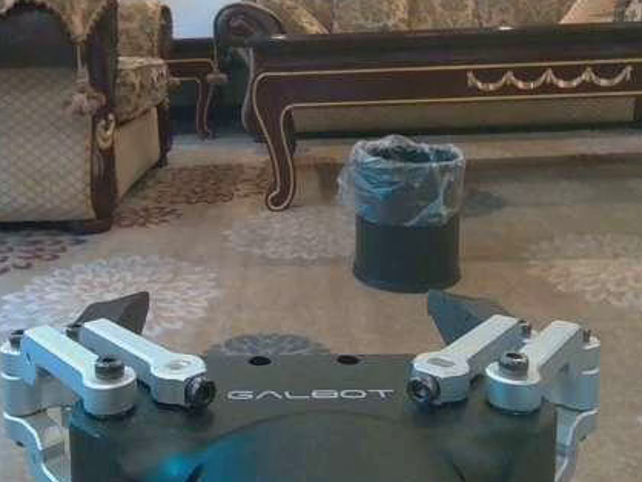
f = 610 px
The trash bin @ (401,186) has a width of 20.1 cm.
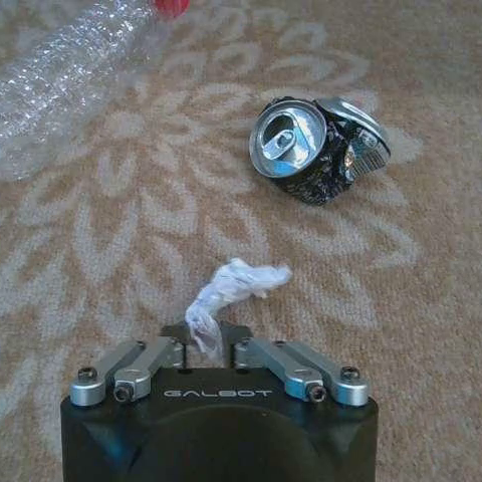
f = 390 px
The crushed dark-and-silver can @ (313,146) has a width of 8.0 cm.
